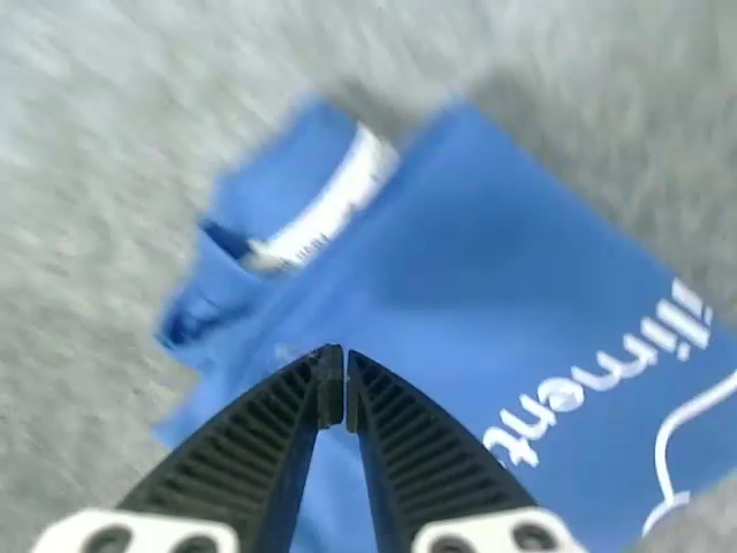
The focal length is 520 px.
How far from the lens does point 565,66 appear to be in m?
0.140

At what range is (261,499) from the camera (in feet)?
0.268

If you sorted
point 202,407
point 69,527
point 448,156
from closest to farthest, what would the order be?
point 69,527 → point 448,156 → point 202,407

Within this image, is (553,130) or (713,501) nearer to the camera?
(553,130)

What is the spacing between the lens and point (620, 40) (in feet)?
0.452

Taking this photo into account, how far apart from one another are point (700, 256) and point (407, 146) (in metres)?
0.096

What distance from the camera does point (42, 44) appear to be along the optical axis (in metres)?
0.140

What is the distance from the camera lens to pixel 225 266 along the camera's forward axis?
0.504 ft

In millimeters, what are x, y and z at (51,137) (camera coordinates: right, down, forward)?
(-94, -40, 149)

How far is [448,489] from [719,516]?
17.6 cm

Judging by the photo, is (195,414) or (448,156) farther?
(195,414)

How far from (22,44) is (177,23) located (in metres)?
0.044

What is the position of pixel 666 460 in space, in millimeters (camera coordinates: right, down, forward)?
(89, 57, 162)

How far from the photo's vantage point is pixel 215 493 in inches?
3.24

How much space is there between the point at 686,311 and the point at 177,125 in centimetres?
15.4

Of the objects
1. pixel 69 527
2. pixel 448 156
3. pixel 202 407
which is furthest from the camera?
pixel 202 407

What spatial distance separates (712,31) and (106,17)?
6.30 inches

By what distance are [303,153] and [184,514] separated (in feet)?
0.292

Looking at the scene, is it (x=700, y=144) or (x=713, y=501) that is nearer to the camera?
(x=700, y=144)

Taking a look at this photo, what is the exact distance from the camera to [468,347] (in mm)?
156

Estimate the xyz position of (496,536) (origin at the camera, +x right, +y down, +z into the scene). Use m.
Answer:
(0.016, 0.036, 0.073)

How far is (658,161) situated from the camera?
14.9cm

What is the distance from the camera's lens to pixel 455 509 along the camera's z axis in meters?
0.082
